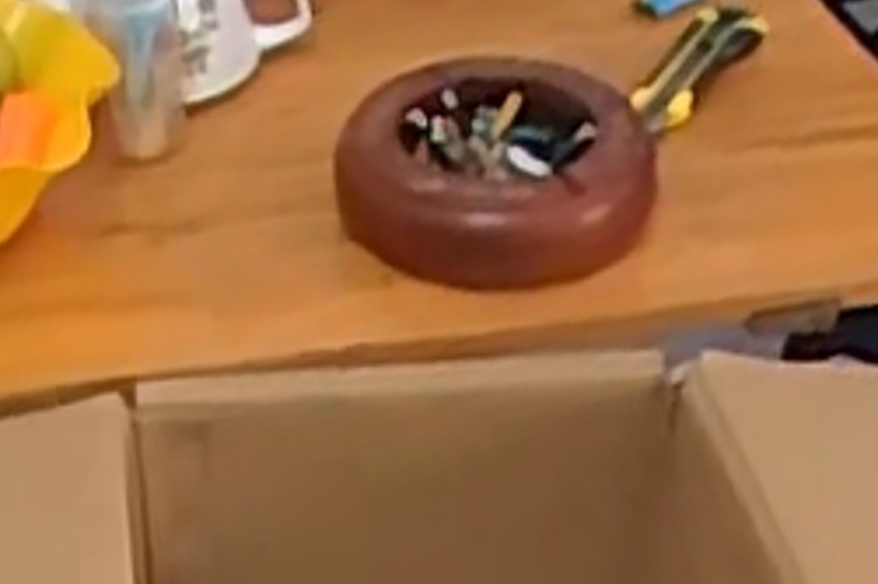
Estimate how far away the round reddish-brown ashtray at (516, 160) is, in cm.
107.9
